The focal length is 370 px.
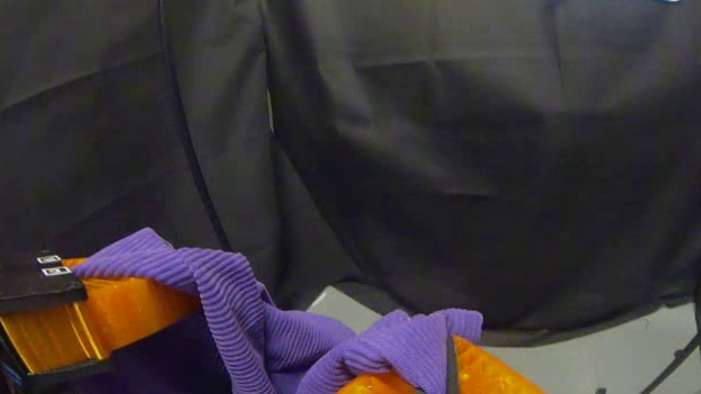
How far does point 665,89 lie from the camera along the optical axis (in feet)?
1.742

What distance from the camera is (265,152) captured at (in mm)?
1016

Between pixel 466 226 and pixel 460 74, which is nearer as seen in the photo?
pixel 460 74

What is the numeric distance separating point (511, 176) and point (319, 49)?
0.597 meters

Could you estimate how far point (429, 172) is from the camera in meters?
0.795

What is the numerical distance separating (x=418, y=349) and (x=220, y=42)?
1103 millimetres

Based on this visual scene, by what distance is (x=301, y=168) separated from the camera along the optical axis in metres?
1.019

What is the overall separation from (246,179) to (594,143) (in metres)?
0.933

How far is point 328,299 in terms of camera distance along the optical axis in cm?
122.0

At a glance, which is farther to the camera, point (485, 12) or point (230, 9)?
point (230, 9)

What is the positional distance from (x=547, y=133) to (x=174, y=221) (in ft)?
3.571

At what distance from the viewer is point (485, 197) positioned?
78.8 centimetres

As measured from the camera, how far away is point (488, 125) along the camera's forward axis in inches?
28.11

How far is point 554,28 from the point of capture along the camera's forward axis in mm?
597

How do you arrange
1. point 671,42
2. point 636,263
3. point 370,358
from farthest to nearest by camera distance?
point 636,263, point 671,42, point 370,358

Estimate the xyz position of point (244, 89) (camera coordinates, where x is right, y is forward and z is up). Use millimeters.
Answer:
(-321, 977, 340)

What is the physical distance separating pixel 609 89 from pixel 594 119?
8.5 cm

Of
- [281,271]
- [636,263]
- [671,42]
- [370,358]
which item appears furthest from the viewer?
[281,271]

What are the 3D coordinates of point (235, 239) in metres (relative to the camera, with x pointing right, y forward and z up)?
(-0.374, 1.117, -0.155)

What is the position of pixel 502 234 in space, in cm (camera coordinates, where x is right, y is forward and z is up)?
(37.3, 83.8, -10.9)

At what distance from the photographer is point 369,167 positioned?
85.6cm

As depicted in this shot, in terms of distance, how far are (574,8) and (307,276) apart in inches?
45.75

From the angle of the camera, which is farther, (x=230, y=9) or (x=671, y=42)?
(x=230, y=9)
